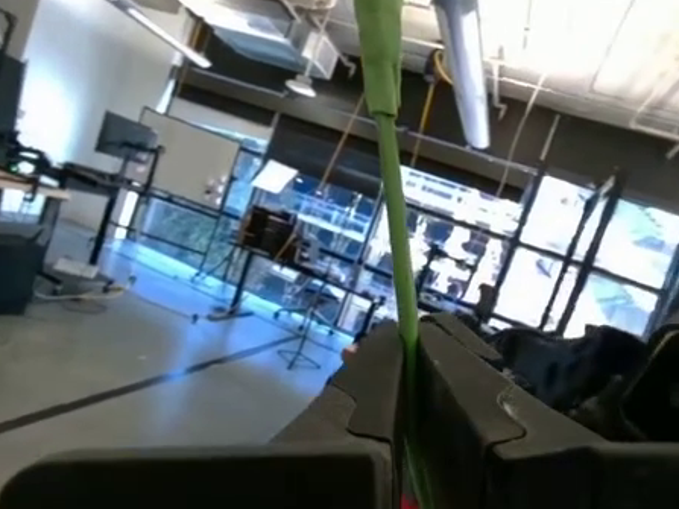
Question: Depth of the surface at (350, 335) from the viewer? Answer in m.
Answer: 4.465 m.

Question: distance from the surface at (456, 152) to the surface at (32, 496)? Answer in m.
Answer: 4.733 m.

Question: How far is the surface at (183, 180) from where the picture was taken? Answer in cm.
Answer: 502.5 cm.

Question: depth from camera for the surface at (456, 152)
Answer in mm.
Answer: 4536 mm.

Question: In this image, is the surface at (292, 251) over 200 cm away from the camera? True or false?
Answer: True.

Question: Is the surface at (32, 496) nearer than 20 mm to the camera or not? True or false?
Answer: False.

